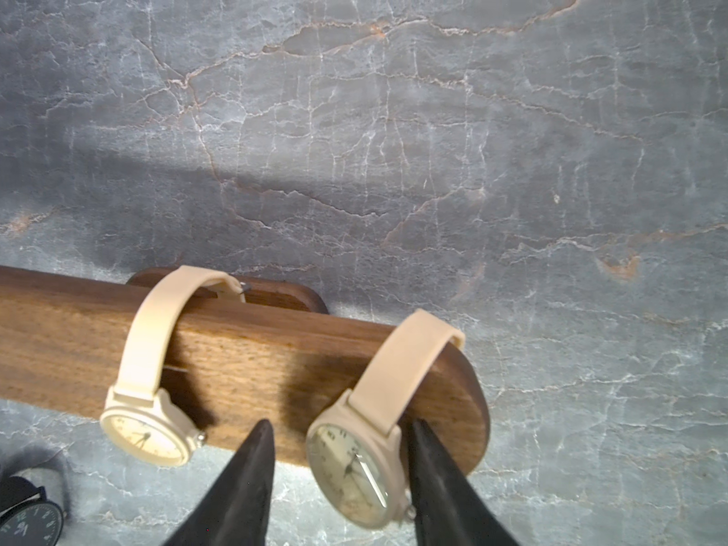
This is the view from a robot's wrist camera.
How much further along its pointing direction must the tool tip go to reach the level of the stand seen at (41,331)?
The axial distance from the jaws to the stand seen at (41,331) is 1.0 inches.
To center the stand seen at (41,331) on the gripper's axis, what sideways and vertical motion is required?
Aiming the tool tip at the stand seen at (41,331) without moving forward requires 4.3 inches to the left and 0.7 inches up.
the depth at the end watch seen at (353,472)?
The camera sees the end watch seen at (353,472) at a depth of 3.2 inches.
